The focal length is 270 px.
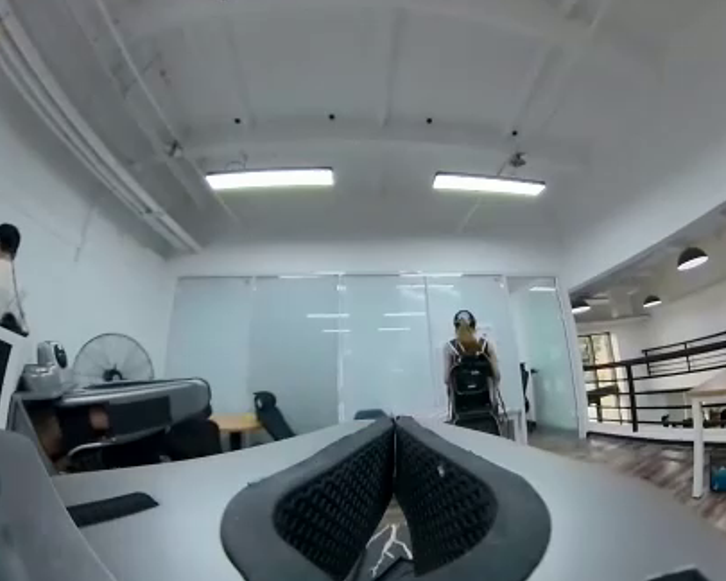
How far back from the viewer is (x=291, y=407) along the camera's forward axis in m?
2.90

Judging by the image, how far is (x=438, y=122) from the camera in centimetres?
268.2

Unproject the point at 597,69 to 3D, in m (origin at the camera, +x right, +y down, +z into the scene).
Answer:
(2.269, -2.243, 1.638)

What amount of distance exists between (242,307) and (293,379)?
42.42 inches

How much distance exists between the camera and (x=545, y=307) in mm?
3341

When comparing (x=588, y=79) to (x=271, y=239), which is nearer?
(x=588, y=79)

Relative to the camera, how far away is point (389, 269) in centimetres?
340.8

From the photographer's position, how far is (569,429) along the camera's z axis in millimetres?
2903

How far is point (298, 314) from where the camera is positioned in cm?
323.3

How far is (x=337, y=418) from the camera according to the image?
9.446ft

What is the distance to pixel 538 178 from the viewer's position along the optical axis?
312.1 centimetres

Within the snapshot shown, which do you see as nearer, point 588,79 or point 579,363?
point 588,79

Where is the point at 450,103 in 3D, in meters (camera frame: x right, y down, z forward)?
(0.884, -1.985, 2.422)

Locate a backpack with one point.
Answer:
[475, 372]

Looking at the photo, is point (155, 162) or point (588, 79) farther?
point (155, 162)

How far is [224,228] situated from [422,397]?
339.9 centimetres

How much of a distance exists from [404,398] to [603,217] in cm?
335.7

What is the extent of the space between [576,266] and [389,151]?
300.6 centimetres
